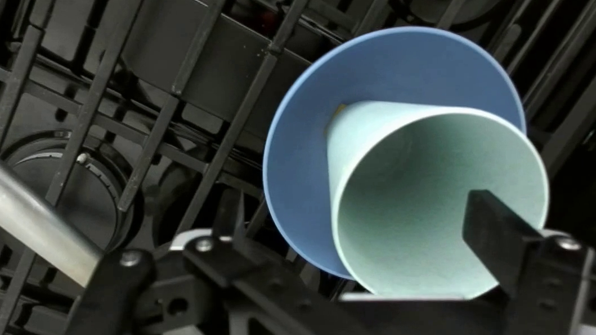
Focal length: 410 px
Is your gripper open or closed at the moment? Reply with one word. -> Open
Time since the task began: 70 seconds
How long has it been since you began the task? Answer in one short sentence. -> It has been 70 seconds since I began the task.
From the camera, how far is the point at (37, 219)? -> roughly 0.214 metres
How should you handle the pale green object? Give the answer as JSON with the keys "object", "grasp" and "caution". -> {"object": "pale green cup", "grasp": "pinch the wall at the rim with one finger inside and one outside", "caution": "lift gently so the blue dish beneath it is not disturbed"}
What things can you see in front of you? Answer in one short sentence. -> I can see a pale green cup, a blue bowl, a dark rack, a pale metallic rod and the black fingers of my gripper.
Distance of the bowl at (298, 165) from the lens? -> roughly 0.289 metres
